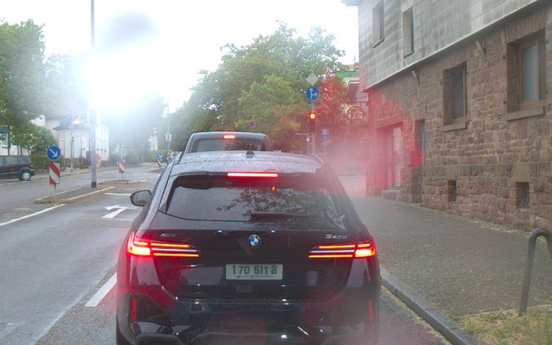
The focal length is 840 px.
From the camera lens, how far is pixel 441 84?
762 inches

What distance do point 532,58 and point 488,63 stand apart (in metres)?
1.23

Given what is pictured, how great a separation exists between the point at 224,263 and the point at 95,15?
28.2 m

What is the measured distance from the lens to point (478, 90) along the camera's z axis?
1698cm

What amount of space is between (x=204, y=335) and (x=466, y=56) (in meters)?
13.6

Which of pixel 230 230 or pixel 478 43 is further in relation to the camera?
pixel 478 43

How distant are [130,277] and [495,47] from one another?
12.1m

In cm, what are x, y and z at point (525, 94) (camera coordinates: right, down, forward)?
(450, -135, 1520)

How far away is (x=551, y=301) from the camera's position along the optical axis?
25.5ft

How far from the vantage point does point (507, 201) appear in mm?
15215

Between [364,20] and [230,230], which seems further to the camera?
[364,20]

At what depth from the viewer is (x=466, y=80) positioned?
18.2 metres

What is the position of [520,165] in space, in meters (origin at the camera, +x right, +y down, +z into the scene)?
(4.22, -0.12, 14.58)

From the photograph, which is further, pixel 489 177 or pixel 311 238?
pixel 489 177

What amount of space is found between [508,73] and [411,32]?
6613 millimetres

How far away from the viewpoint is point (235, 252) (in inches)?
208

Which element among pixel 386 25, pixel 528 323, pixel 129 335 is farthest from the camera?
pixel 386 25

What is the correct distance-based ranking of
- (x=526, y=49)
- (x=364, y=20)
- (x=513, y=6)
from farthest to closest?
1. (x=364, y=20)
2. (x=526, y=49)
3. (x=513, y=6)

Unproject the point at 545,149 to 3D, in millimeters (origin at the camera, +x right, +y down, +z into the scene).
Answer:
(4397, -354, 13809)

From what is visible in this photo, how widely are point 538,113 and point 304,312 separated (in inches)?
386

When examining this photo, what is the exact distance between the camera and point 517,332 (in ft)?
22.0

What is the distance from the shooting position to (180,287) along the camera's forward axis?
526 centimetres

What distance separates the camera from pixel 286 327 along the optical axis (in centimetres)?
531
